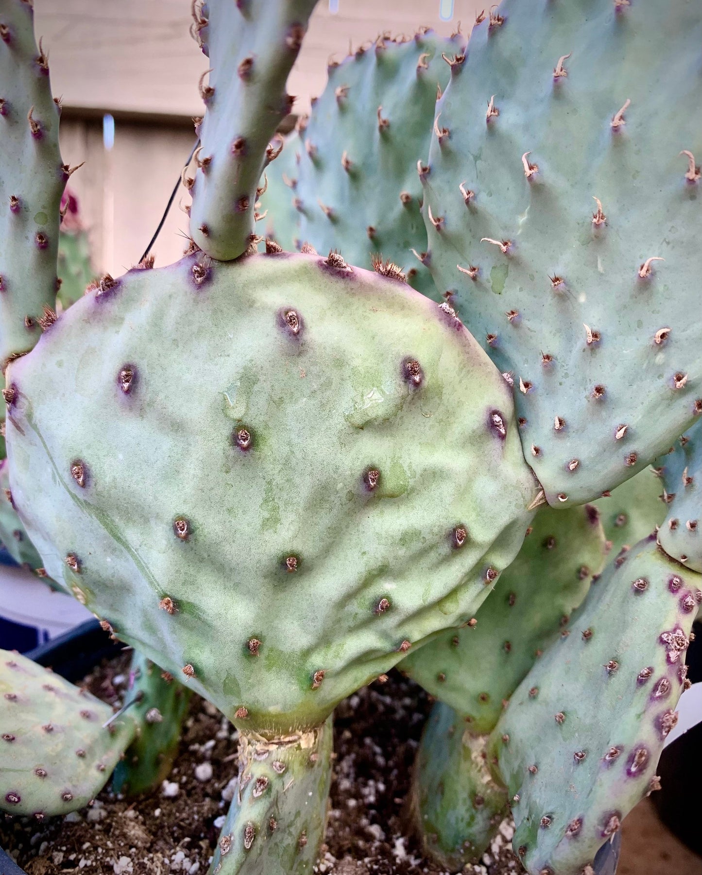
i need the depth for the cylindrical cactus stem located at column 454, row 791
12 in
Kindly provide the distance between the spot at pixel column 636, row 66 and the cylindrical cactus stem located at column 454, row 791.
9 in
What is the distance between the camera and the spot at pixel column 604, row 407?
10 in
